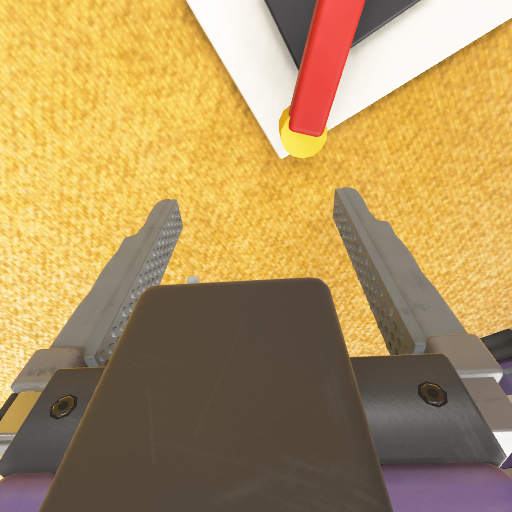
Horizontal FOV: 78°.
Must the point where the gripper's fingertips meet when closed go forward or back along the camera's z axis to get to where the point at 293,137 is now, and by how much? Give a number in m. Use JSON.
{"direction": "back", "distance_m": 0.031}

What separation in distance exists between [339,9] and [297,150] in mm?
50

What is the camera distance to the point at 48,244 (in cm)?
22.7

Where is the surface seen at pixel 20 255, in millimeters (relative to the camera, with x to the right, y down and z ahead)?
(-173, 0, 232)

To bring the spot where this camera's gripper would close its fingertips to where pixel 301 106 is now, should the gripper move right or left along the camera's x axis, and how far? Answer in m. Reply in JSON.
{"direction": "right", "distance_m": 0.018}

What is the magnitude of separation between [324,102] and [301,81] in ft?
0.040

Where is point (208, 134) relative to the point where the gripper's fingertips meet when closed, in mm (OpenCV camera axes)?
(-28, -45, 16)

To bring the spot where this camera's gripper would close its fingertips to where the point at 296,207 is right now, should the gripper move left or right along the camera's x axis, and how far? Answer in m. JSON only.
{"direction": "right", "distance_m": 0.027}

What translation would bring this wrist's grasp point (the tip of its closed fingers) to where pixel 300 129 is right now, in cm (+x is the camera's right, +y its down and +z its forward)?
(1.9, -2.8, -3.5)

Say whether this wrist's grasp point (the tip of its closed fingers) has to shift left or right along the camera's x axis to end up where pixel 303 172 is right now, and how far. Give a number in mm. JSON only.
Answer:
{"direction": "right", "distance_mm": 29}

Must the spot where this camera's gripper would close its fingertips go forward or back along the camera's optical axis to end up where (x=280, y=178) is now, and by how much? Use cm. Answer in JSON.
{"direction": "forward", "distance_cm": 3.1}

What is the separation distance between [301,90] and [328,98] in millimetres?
11

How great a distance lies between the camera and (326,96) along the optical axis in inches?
4.92

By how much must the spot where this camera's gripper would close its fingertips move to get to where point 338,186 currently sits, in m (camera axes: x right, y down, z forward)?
(0.052, -0.019, 0.034)

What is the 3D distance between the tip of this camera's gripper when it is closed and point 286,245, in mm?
65

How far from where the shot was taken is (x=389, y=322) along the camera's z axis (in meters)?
0.093

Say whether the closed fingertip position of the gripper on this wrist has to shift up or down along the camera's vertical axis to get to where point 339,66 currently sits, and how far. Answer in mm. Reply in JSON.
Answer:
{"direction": "up", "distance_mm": 46}

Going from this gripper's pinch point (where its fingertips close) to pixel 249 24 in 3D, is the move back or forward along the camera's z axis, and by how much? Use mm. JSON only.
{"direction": "back", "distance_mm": 19}

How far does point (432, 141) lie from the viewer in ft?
0.606

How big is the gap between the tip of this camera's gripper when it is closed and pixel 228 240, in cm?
6.2
